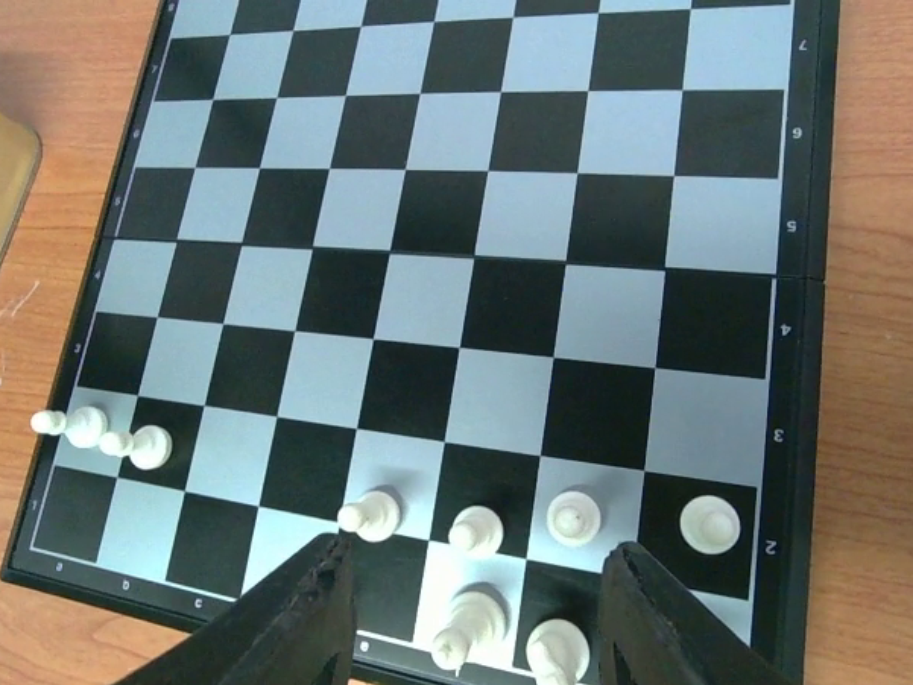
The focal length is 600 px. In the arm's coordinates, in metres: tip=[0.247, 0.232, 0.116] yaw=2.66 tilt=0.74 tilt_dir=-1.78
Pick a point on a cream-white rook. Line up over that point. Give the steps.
Cream-white rook: at (710, 523)
Spot straight below the gripper: (556, 534)
Offset right in the image ≈ 0.043 m
Offset up in the image ≈ 0.003 m
Image right, in the arm's axes = (cos(yaw), sin(yaw)) = (cos(2.66), sin(2.66)) = (-0.886, 0.463)
Image up, in the arm's axes = (-sin(yaw), cos(yaw)) = (-0.463, -0.886)
Move = offset right × image right + offset up × image up = 0.043 × (-0.886, 0.463) + 0.003 × (-0.463, -0.886) = (-0.039, 0.017) m
New position = tip + move = (0.247, 0.232) + (-0.039, 0.017) = (0.208, 0.249) m
Distance to move = √((-0.039)² + 0.017²) = 0.043 m
Already lined up (within 0.02 m)? 0.043 ≥ 0.02, so no
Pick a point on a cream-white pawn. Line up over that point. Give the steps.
Cream-white pawn: at (558, 652)
Spot straight below the gripper: (556, 534)
Offset right in the image ≈ 0.001 m
Offset up in the image ≈ -0.029 m
Image right, in the arm's axes = (cos(yaw), sin(yaw)) = (cos(2.66), sin(2.66)) = (-0.886, 0.463)
Image up, in the arm's axes = (-sin(yaw), cos(yaw)) = (-0.463, -0.886)
Move = offset right × image right + offset up × image up = 0.001 × (-0.886, 0.463) + (-0.029) × (-0.463, -0.886) = (0.013, 0.026) m
New position = tip + move = (0.247, 0.232) + (0.013, 0.026) = (0.260, 0.258) m
Distance to move = √(0.013² + 0.026²) = 0.029 m
Already lined up (within 0.02 m)? 0.029 ≥ 0.02, so no
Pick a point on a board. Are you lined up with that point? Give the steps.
Board: at (453, 254)
Spot straight below the gripper: (556, 534)
Offset right in the image ≈ -0.033 m
Offset up in the image ≈ 0.095 m
Image right, in the arm's axes = (cos(yaw), sin(yaw)) = (cos(2.66), sin(2.66)) = (-0.886, 0.463)
Image up, in the arm's axes = (-sin(yaw), cos(yaw)) = (-0.463, -0.886)
Move = offset right × image right + offset up × image up = -0.033 × (-0.886, 0.463) + 0.095 × (-0.463, -0.886) = (-0.015, -0.099) m
New position = tip + move = (0.247, 0.232) + (-0.015, -0.099) = (0.232, 0.133) m
Distance to move = √((-0.015)² + (-0.099)²) = 0.100 m
Lined up (within 0.02 m)? 0.100 ≥ 0.02, so no
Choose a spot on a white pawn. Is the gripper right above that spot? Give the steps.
White pawn: at (372, 517)
Spot straight below the gripper: (556, 534)
Offset right in the image ≈ -0.055 m
Offset up in the image ≈ 0.005 m
Image right, in the arm's axes = (cos(yaw), sin(yaw)) = (cos(2.66), sin(2.66)) = (-0.886, 0.463)
Image up, in the arm's axes = (-sin(yaw), cos(yaw)) = (-0.463, -0.886)
Move = offset right × image right + offset up × image up = -0.055 × (-0.886, 0.463) + 0.005 × (-0.463, -0.886) = (0.046, -0.030) m
New position = tip + move = (0.247, 0.232) + (0.046, -0.030) = (0.293, 0.202) m
Distance to move = √(0.046² + (-0.030)²) = 0.055 m
Lined up (within 0.02 m)? 0.055 ≥ 0.02, so no
